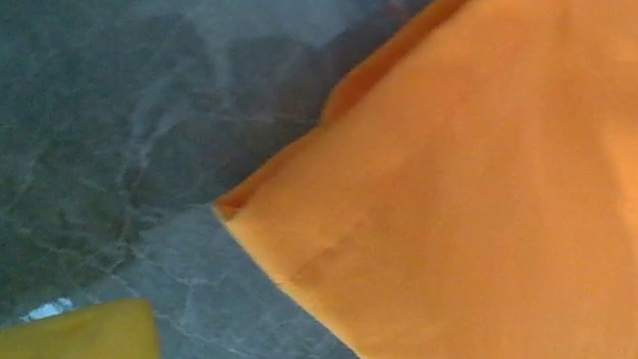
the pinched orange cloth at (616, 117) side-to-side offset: right by 2.4 inches
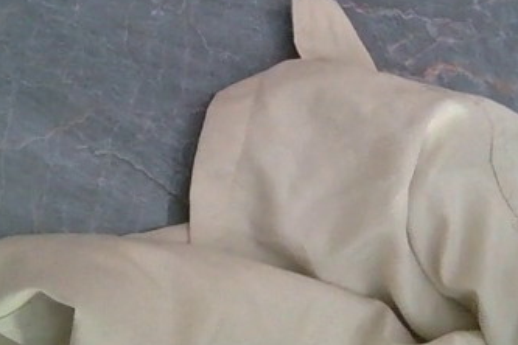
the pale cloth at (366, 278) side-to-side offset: right by 2.1 inches
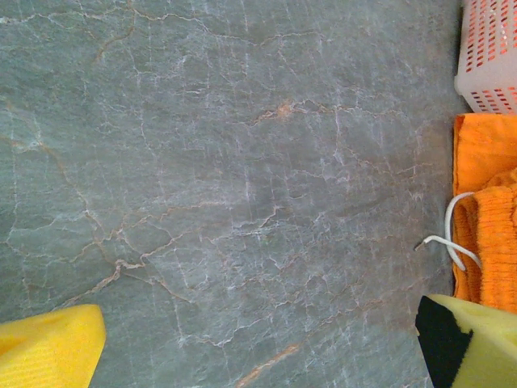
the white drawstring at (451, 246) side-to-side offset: right by 9.2 inches
